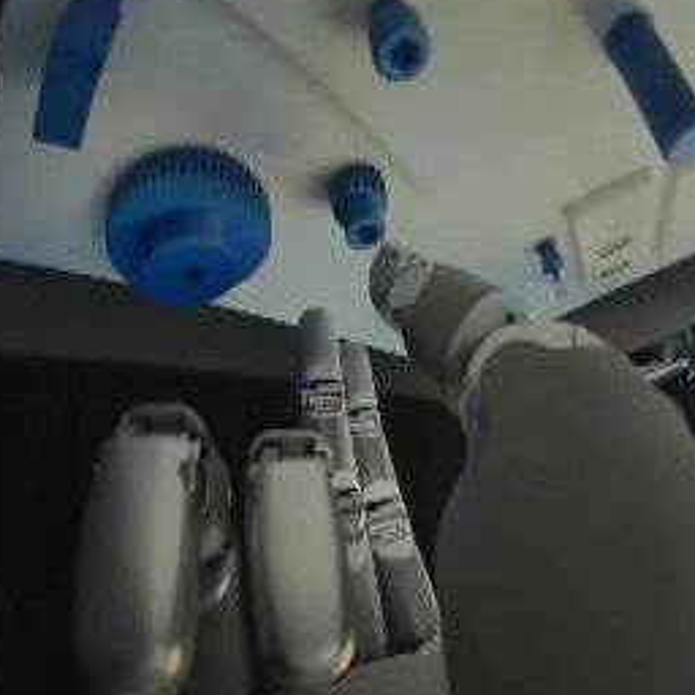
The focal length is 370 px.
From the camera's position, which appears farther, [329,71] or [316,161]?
[316,161]

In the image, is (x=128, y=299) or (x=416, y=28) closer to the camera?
(x=416, y=28)

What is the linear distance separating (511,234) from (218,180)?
0.506 ft

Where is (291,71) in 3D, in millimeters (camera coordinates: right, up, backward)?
(-18, 61, -95)

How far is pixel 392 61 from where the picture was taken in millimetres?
79

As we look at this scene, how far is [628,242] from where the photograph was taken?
196 millimetres

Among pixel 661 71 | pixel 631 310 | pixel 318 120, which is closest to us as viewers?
pixel 661 71

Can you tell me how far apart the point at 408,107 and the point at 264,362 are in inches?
8.19

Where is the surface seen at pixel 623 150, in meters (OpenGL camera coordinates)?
(0.119, 0.081, -0.131)

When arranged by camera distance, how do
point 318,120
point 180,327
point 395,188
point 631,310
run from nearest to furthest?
point 318,120
point 395,188
point 180,327
point 631,310

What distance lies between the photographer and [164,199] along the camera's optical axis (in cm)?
11.3

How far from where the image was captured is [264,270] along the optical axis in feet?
0.59

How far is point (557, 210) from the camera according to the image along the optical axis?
0.578ft

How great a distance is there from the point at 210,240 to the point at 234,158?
0.92 inches

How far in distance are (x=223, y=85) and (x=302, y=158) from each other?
3.7 centimetres

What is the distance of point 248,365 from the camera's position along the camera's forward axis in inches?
11.13

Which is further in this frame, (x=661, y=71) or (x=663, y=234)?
(x=663, y=234)

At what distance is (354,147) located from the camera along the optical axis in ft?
0.41

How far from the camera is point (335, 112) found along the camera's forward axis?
0.362ft

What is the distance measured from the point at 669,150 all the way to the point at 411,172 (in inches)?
3.60

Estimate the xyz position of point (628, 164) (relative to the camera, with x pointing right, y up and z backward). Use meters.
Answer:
(0.131, 0.082, -0.140)

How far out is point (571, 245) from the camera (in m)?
0.21

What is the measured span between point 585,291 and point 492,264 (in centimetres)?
12.7
